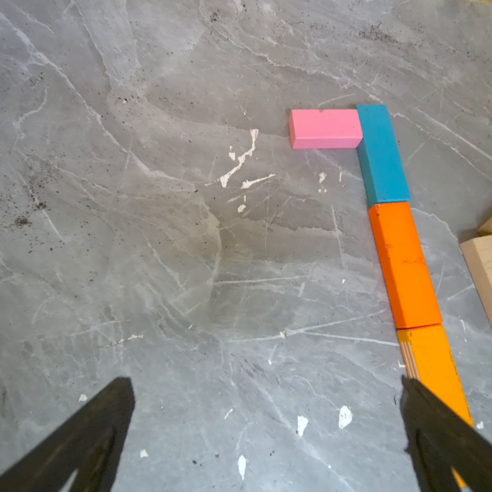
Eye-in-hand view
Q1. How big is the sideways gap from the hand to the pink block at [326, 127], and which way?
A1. 5.5 centimeters to the right

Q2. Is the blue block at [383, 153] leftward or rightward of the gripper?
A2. Right

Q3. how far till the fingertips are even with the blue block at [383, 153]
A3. 17.7 centimeters

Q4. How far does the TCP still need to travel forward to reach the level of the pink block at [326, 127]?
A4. 18.8 centimeters

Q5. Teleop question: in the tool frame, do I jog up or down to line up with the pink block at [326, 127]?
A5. Up

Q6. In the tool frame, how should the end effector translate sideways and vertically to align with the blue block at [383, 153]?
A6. 10.3 centimeters to the right and 4.3 centimeters up

